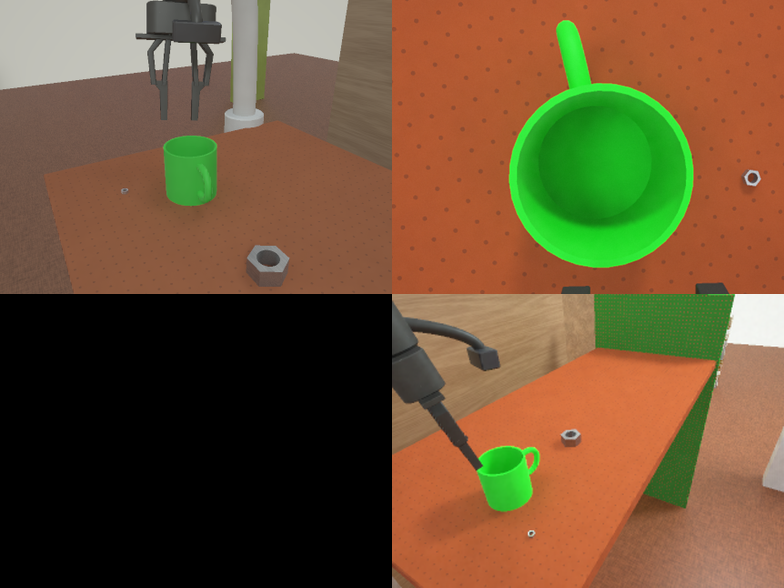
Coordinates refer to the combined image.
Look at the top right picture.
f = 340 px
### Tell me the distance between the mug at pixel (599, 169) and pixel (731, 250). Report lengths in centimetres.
10.2 centimetres.

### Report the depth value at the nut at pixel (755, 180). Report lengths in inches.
8.6 inches.

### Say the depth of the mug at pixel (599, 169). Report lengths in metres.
0.214 metres.

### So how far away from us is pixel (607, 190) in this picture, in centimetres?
21.4 centimetres.

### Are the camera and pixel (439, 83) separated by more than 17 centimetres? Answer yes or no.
Yes.

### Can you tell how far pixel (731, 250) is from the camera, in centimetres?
22.1 centimetres.

